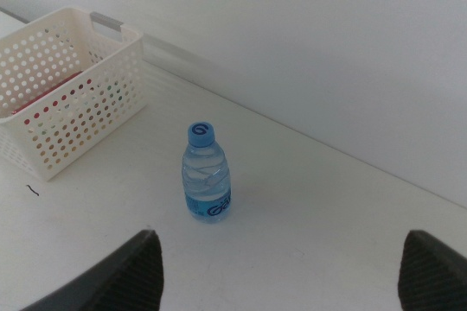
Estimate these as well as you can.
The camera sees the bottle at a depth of 488 mm.
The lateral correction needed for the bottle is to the left.
